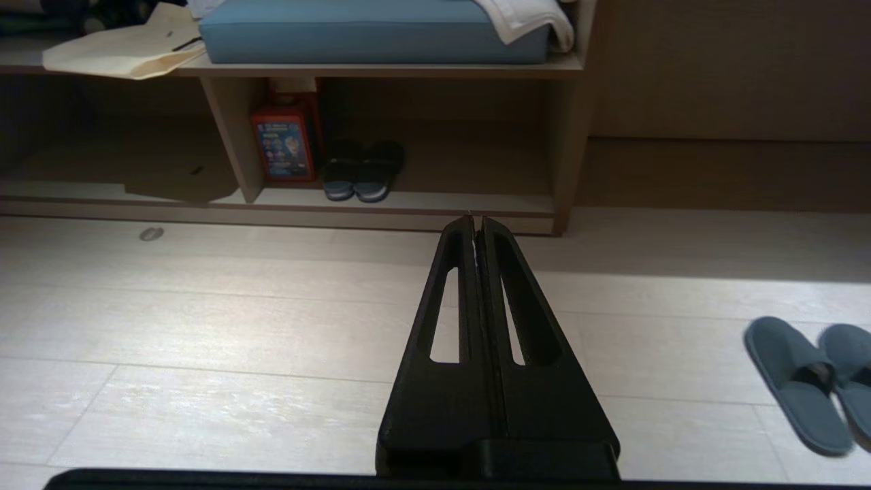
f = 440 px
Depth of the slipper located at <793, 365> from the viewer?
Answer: 79.2 centimetres
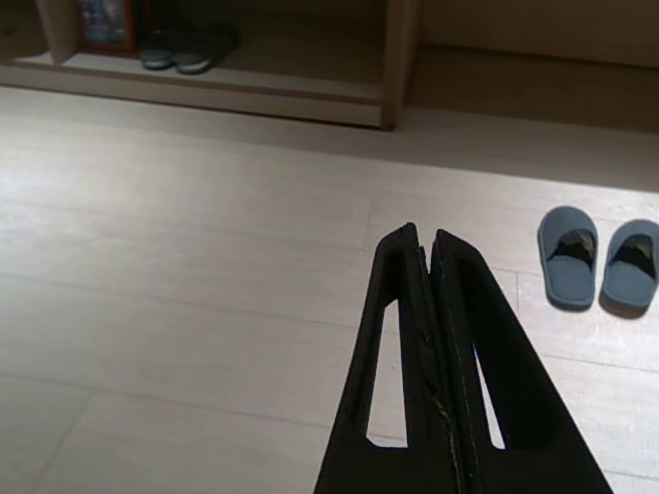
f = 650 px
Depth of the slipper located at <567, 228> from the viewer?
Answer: 118.0 centimetres
